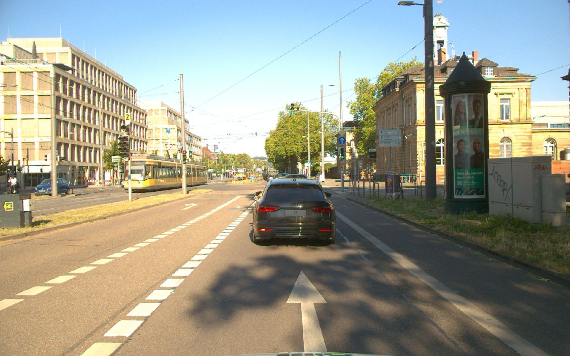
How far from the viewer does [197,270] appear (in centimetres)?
761

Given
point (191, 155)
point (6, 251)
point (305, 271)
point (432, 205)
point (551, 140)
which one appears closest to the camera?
point (305, 271)

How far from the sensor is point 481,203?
52.9 feet

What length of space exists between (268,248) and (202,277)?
2892mm

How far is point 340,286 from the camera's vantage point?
6.59 m

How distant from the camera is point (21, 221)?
12636mm

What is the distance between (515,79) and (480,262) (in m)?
47.5

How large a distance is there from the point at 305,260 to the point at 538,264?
380 centimetres

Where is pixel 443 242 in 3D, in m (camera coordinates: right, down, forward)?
(3.45, 1.44, 10.71)

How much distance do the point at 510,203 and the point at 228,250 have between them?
26.9 feet

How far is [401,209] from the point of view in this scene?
17588mm

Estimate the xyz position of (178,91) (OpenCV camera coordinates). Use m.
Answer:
(-8.35, -5.98, 36.01)

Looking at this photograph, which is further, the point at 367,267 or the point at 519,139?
the point at 519,139

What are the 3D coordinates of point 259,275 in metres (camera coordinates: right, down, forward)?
(-0.46, 1.45, 7.22)

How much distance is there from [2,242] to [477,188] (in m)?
13.9

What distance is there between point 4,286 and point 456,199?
45.4 feet

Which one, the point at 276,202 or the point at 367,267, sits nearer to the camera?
the point at 367,267

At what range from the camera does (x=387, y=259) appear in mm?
8687

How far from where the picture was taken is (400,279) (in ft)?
23.2

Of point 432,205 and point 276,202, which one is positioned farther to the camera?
point 432,205

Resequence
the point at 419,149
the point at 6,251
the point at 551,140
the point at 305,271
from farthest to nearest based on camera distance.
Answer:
the point at 551,140, the point at 419,149, the point at 6,251, the point at 305,271

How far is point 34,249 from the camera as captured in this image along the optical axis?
9451 mm

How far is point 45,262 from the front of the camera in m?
8.24
